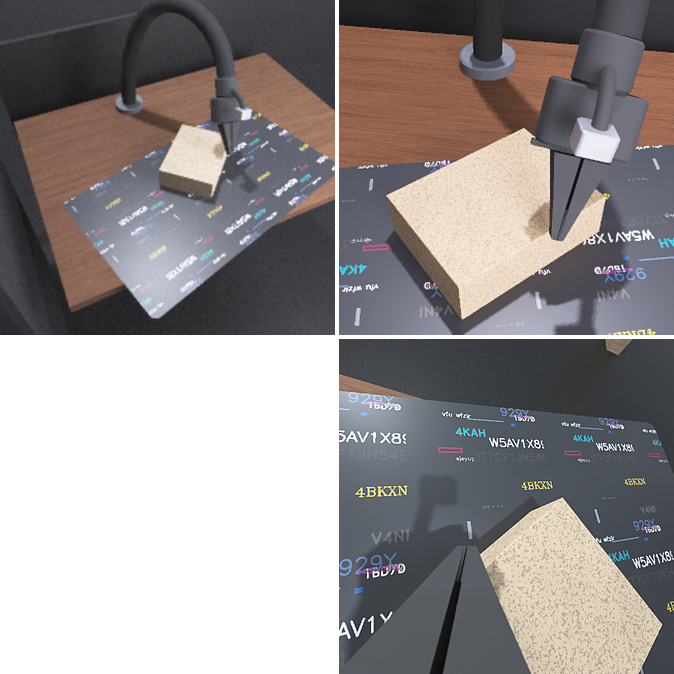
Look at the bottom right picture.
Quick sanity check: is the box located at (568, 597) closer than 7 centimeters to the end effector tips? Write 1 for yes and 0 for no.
0
